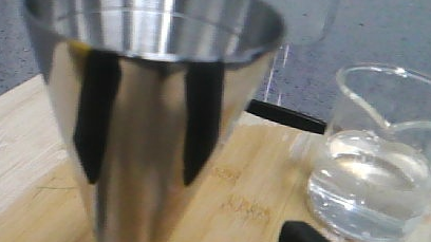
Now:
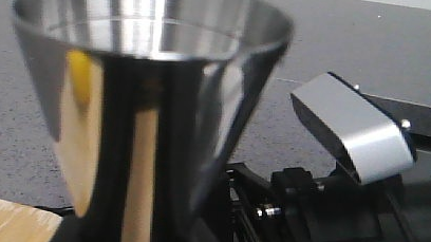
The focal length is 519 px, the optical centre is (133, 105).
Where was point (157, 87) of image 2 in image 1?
moved
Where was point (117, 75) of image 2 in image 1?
moved
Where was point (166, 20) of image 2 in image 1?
moved
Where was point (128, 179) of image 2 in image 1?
moved
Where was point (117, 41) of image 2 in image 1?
moved
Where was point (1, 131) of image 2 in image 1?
hidden
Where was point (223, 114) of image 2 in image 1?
moved
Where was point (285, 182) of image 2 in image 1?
moved
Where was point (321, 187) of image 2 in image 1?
moved
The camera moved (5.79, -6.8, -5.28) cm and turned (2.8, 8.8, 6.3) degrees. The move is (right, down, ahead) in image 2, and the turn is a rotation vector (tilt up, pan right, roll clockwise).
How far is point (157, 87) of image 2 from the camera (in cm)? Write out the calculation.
In image 1: it moved, so can't triangulate
Depth by eye ≈ 7.0 cm
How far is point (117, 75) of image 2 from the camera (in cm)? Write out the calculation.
In image 1: it moved, so can't triangulate
Depth by eye ≈ 7.0 cm
